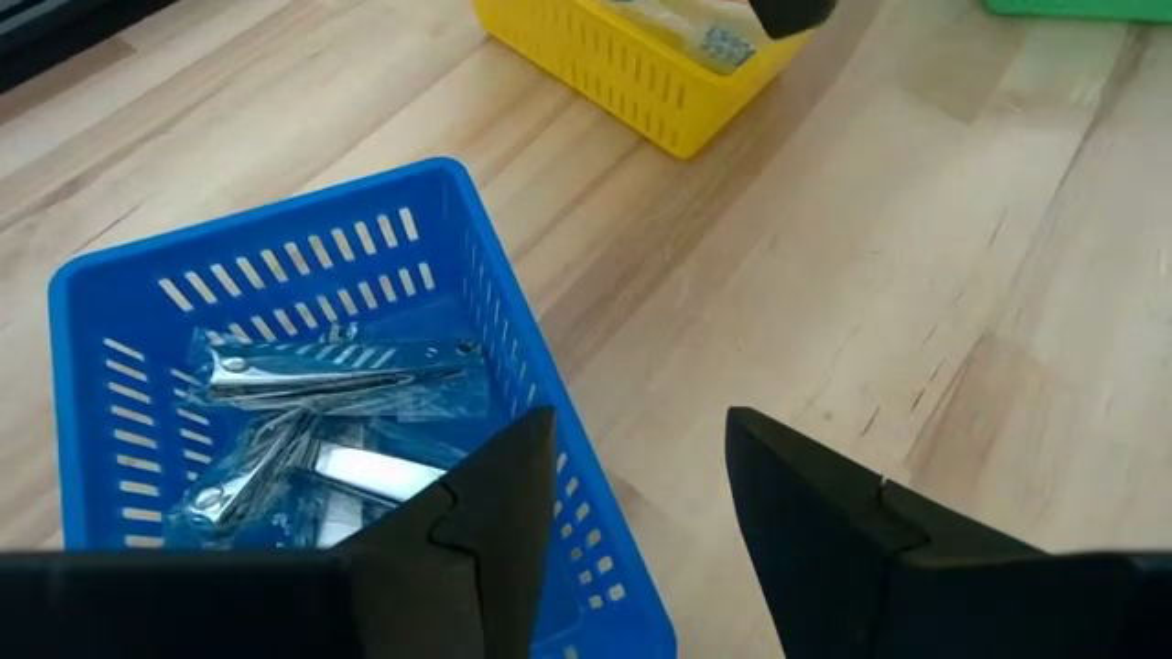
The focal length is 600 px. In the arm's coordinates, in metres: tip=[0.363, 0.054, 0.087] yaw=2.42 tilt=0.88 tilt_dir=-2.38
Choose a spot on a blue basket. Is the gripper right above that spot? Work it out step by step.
Blue basket: pixel (275, 367)
Where the gripper would land: (620, 489)
Error right in the picture ≈ -0.099 m
Error up in the picture ≈ 0.043 m
Picture right, in the arm's axes = (cos(yaw), sin(yaw)) = (cos(2.42), sin(2.42)) = (-0.751, 0.661)
Picture up, in the arm's axes = (-sin(yaw), cos(yaw)) = (-0.661, -0.751)
Move = error right · picture right + error up · picture up = -0.099 · (-0.751, 0.661) + 0.043 · (-0.661, -0.751) = (0.046, -0.098) m
Target = tip + move = (0.363, 0.054) + (0.046, -0.098) = (0.409, -0.044) m
Length of the move = √(0.046² + (-0.098)²) = 0.108 m
Lined up (within 0.02 m)? 0.108 ≥ 0.02, so no
